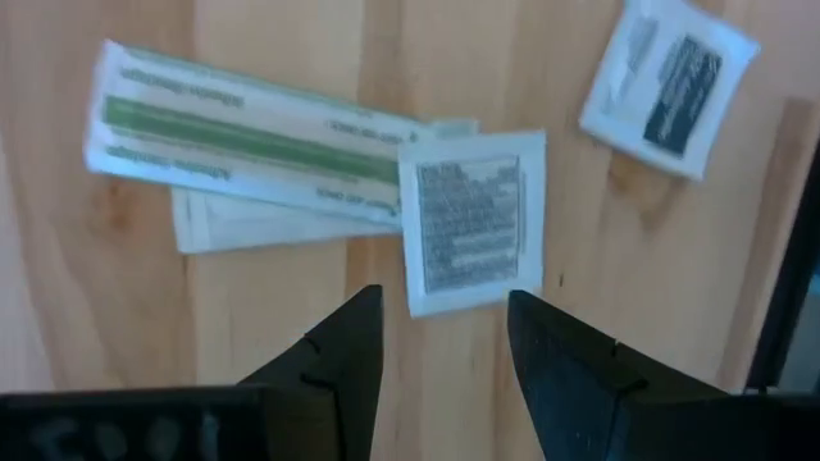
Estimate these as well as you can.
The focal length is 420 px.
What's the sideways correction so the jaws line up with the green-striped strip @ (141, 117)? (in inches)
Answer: 3.2 in to the left
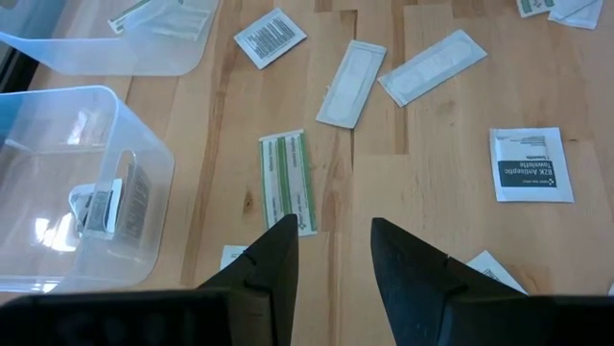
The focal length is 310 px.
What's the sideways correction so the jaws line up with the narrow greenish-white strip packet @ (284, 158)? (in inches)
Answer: 1.3 in to the left
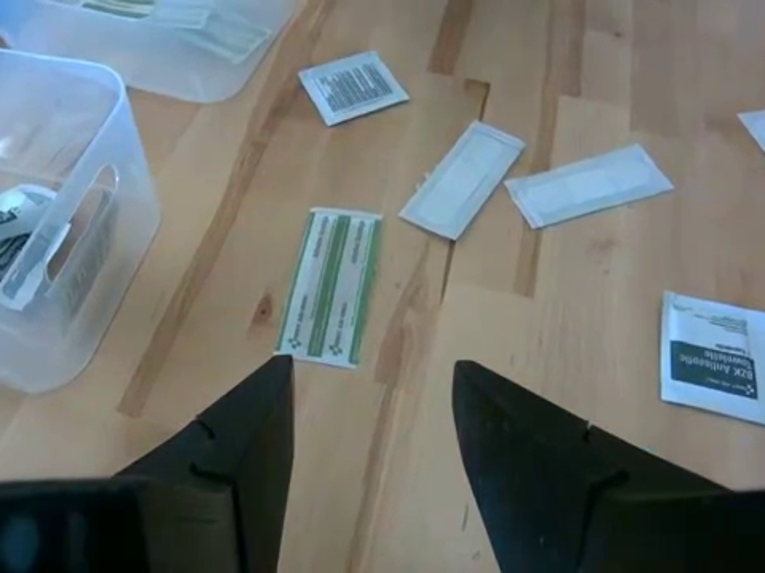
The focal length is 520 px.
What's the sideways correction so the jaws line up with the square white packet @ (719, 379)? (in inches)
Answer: 6.5 in to the right
